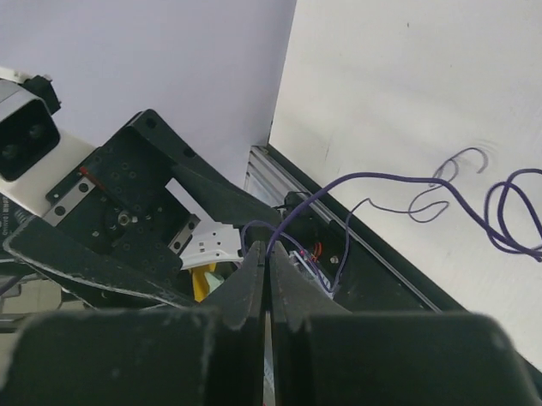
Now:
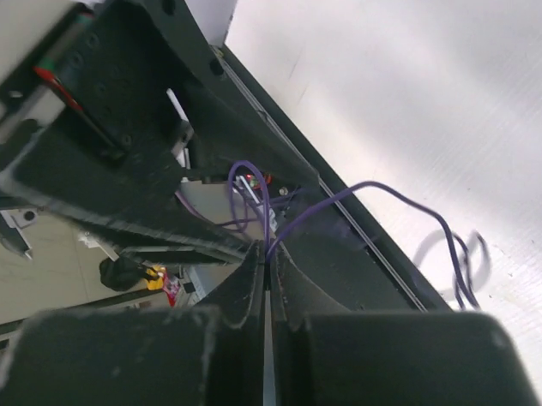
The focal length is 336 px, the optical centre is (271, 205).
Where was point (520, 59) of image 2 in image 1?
[510, 110]
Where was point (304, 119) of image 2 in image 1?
[343, 191]
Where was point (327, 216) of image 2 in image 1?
[378, 274]
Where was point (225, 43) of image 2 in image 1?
[269, 142]
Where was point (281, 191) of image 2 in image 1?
[332, 259]
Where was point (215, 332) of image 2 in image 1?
on the gripper
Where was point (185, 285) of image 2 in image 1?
hidden
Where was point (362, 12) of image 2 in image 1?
[374, 99]
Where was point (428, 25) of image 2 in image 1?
[428, 99]
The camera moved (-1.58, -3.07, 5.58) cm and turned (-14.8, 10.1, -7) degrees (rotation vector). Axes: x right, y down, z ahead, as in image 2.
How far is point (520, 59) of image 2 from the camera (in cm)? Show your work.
Match in image 1: (510, 110)
Lens distortion: small
Without the rotation = (510, 110) rotated by (14.8, -10.1, 7) degrees = (462, 51)
Parallax in x = 462 - 520 = -58 px
Pixels from centre = 462 - 271 = 191 px
Depth = (focal length · move right - pixels from centre · move ahead) / parallax = (336 · (-1.58) - 191 · 5.58) / (-58) = (-530.88 - 1065.78) / (-58) = -1596.66 / (-58) = 27.5 cm
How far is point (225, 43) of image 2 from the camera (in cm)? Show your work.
Match in image 1: (269, 142)
Lens distortion: small
Without the rotation = (269, 142) rotated by (14.8, -10.1, 7) degrees = (220, 40)
Parallax in x = 220 - 225 = -5 px, too small to triangulate
Depth by eye ≈ 63.8 cm
